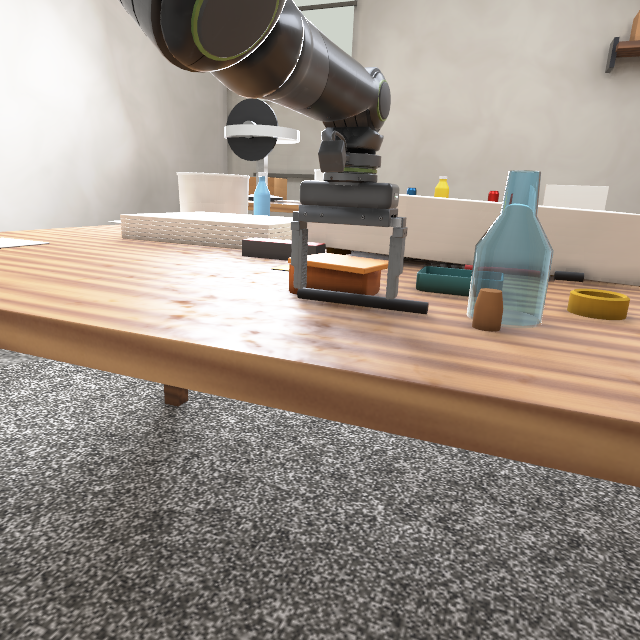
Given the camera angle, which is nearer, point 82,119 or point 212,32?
point 212,32

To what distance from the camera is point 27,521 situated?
1267 mm

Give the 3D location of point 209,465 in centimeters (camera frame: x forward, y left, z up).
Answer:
(155.8, 36.6, -48.2)

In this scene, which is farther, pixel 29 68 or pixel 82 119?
pixel 82 119

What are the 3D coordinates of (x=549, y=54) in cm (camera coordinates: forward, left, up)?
(331.7, -161.8, 187.2)

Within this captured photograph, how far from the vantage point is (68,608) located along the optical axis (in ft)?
3.325

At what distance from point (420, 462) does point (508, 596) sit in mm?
564

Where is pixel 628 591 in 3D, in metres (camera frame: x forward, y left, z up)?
(1.121, -0.735, -0.647)

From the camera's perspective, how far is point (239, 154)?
2.946 m

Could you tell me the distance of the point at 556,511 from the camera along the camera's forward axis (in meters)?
1.400

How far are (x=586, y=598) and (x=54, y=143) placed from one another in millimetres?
3194

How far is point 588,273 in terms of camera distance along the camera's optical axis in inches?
35.81

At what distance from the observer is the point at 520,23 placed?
131.38 inches

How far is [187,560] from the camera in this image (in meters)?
1.157

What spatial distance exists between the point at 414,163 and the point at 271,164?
1.294m

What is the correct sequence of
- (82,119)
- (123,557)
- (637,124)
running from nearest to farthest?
(123,557)
(82,119)
(637,124)

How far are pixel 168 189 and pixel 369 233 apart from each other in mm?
3073

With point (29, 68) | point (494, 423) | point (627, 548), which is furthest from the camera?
point (29, 68)

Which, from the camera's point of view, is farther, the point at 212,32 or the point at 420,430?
the point at 420,430

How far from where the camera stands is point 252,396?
0.444 metres

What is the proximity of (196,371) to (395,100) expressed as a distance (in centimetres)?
382.4

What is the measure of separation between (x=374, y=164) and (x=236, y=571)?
3.344 ft

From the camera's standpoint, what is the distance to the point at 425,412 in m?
0.384
